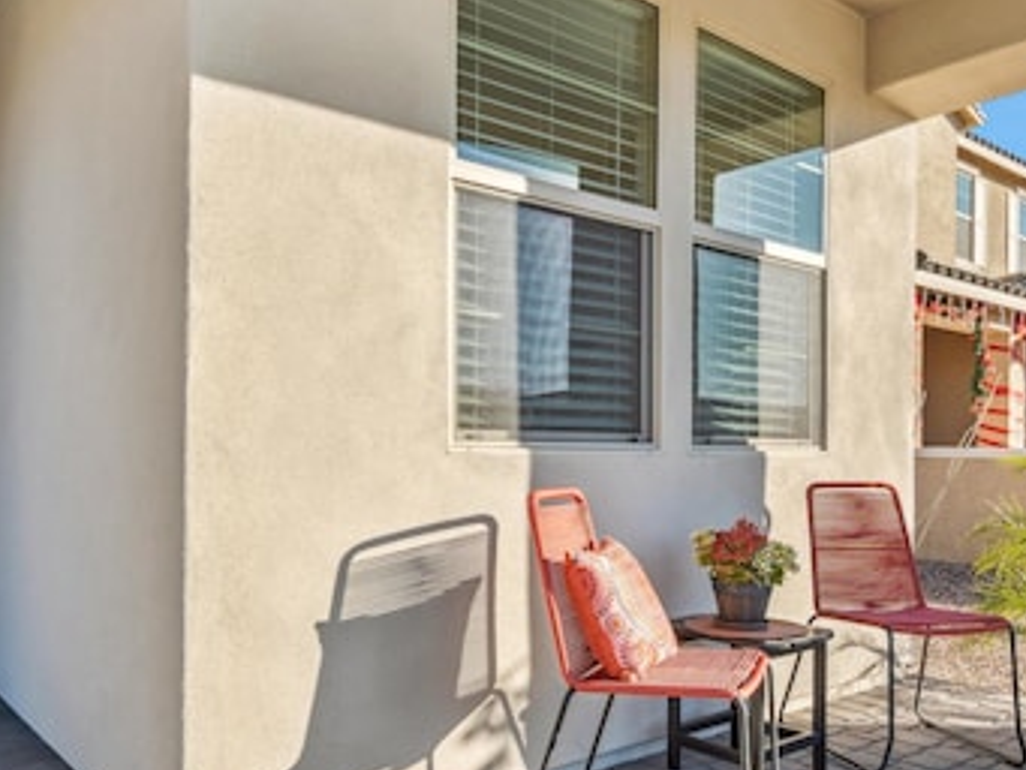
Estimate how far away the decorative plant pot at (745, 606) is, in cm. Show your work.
Opposite edges: (713, 596), (771, 596)
Actual size: about 20.4 cm
Apparent size = 771 - 713 = 58 px
Focal length: about 950 px
Distance from the camera = focal length * actual size / apparent size = 950 * 20.4 / 58 = 334.1 cm
